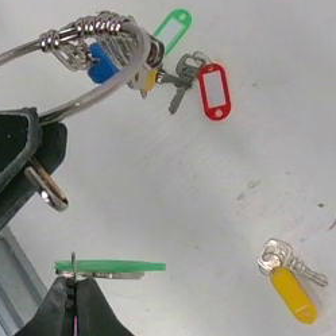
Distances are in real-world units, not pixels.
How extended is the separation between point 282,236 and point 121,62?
24.5 cm

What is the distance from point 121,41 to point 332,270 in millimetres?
274

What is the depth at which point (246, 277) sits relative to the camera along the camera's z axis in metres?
0.430

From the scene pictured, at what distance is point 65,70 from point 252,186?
0.207 meters

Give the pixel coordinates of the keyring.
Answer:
(2, 69)

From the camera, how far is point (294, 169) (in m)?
0.435

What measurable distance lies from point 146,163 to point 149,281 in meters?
0.102

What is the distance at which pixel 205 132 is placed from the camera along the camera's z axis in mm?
458

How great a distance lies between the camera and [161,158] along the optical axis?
46.4 cm

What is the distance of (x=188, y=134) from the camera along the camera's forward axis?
18.16 inches

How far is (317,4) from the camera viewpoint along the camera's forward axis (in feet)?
1.483

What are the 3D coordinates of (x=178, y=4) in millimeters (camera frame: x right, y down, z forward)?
(7, -142, 482)

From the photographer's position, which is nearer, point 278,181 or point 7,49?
point 278,181

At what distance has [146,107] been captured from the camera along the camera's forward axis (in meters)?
0.475

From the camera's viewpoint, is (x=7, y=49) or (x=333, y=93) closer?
(x=333, y=93)

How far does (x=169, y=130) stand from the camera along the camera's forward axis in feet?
1.529

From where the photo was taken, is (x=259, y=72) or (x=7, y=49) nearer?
(x=259, y=72)

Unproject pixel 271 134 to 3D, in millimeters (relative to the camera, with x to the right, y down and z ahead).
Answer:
(81, -26, 444)
